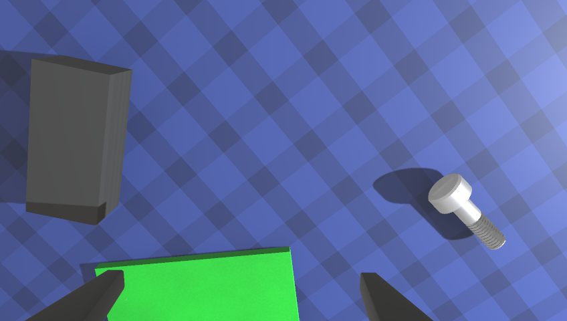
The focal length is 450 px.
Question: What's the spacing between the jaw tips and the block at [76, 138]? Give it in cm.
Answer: 8.1 centimetres

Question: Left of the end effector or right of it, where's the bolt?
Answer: right

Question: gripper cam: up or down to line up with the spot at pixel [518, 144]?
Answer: up

